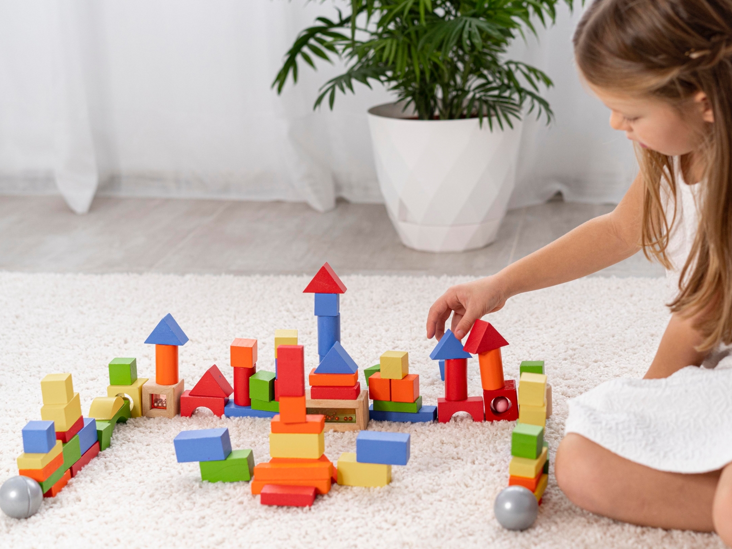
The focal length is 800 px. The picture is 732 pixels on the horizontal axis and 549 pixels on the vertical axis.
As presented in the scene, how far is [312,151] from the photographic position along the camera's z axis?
91.1 inches

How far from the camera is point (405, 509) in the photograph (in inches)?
32.2

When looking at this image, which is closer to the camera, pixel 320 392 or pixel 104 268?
pixel 320 392

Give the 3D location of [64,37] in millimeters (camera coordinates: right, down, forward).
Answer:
(-853, -671, 2269)

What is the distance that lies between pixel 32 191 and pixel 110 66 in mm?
465

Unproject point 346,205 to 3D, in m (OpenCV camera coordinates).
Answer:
(-0.06, -0.20, 2.33)

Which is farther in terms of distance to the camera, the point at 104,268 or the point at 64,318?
the point at 104,268

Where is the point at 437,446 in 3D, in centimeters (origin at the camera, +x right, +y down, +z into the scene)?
(8, 20, 94)

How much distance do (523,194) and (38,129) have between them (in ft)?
4.83

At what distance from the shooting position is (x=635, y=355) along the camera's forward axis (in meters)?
1.21

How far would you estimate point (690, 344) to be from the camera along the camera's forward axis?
2.70ft

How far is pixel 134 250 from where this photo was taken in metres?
1.92

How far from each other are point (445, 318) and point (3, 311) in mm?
877

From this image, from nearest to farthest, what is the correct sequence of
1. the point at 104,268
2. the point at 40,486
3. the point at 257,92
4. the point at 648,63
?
the point at 648,63 → the point at 40,486 → the point at 104,268 → the point at 257,92

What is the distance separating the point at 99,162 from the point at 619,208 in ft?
6.12

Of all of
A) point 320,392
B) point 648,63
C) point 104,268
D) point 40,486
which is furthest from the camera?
point 104,268

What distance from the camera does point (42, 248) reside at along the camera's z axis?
1.94 meters

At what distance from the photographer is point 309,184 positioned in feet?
7.52

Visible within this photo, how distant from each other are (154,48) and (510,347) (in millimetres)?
1583

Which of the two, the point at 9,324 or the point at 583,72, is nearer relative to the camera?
the point at 583,72

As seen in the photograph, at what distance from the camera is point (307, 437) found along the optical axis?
0.82 metres

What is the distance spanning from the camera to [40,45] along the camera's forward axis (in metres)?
2.36

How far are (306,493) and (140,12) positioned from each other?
6.17 ft
